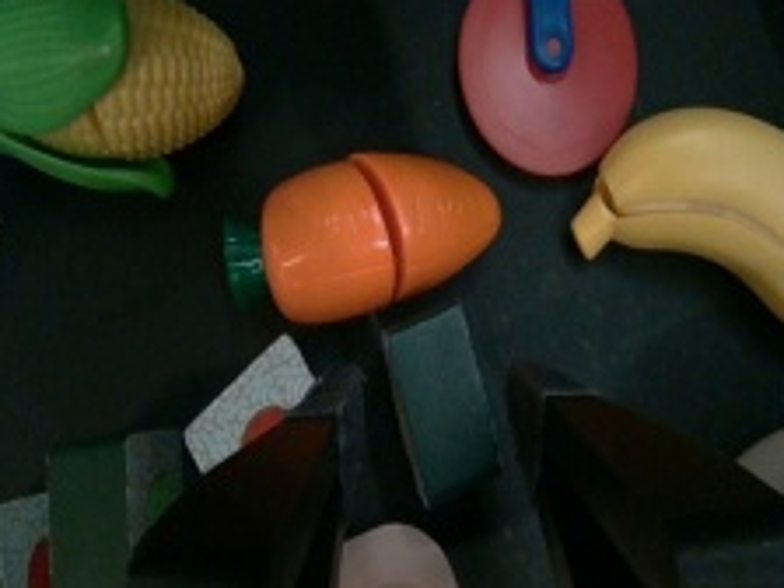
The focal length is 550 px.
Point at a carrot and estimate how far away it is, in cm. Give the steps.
Pixel: (372, 232)
Edge pixels: (266, 266), (492, 191)
Span in the image = sqrt((492 - 266)^2 + (266 - 191)^2) = 238 px
Physical span: about 6.8 cm
Depth = focal length * physical span / span in the image = 550 * 6.8 / 238 = 15.7 cm
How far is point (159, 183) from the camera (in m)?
0.169
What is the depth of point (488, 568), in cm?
17.6
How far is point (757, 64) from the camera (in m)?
0.192
